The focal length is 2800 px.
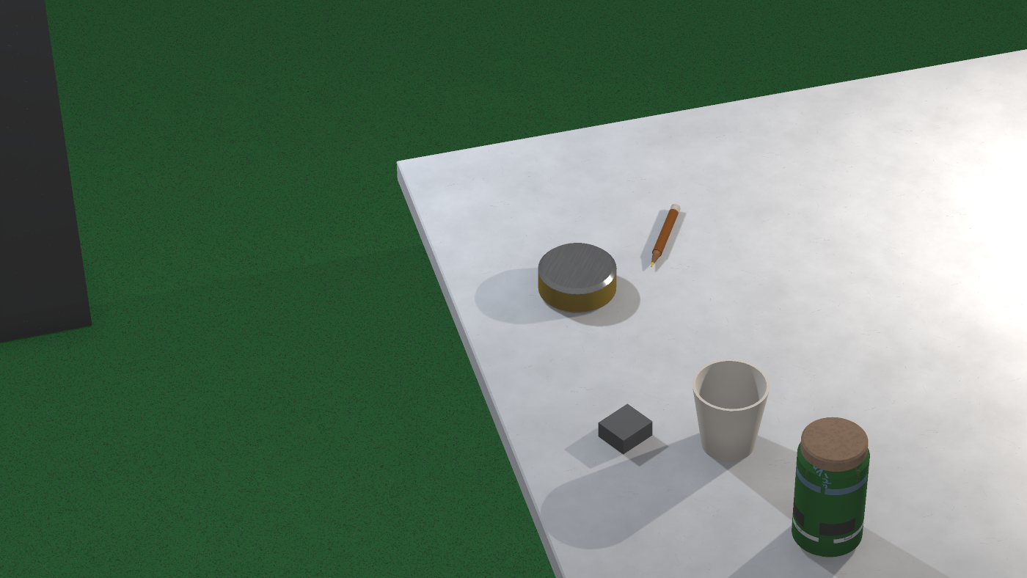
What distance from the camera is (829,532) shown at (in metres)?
2.703

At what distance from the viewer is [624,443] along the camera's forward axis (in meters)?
2.839

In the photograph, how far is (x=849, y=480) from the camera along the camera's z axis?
2.661 m

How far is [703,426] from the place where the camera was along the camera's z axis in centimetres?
281.6

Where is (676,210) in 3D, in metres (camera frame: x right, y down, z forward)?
(0.183, -0.088, 3.134)

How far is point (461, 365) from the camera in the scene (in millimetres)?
4021

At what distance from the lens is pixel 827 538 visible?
8.887 ft

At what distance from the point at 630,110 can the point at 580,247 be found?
1.461 meters

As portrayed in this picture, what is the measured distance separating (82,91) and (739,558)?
2.109 metres

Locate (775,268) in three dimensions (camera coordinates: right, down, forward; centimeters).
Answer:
(28.7, -2.3, 307.0)

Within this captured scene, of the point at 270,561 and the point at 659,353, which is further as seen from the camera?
the point at 270,561

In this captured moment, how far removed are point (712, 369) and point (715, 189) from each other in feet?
1.297

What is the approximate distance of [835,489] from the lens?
2.666 metres

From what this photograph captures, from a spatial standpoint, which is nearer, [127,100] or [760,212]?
[760,212]

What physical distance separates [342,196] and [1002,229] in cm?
145.4

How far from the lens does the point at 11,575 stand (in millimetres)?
3714

